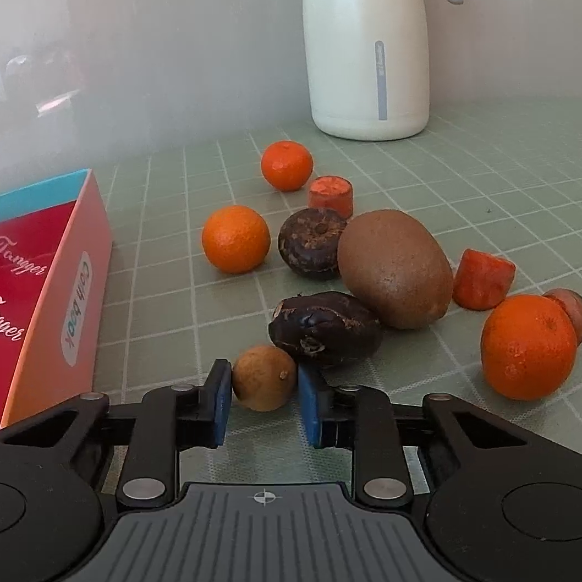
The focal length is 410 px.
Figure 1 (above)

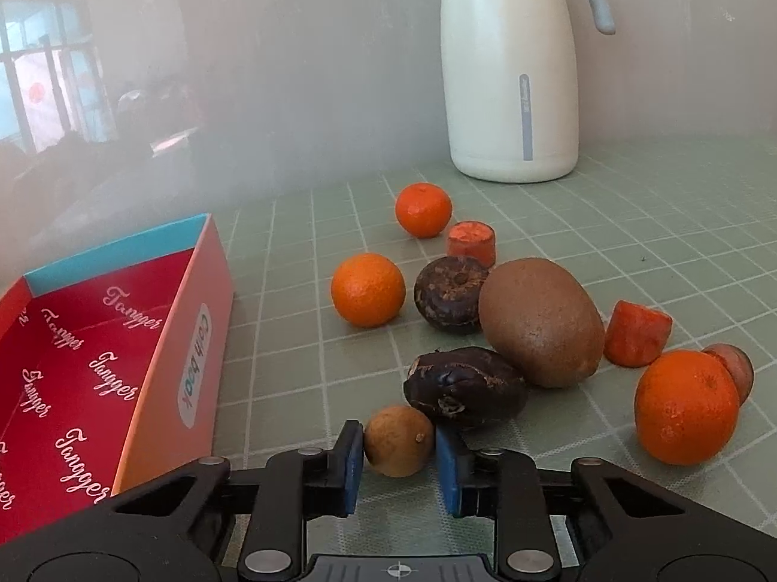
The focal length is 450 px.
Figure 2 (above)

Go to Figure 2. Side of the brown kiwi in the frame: right.
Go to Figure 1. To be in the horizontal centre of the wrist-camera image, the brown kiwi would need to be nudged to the left.
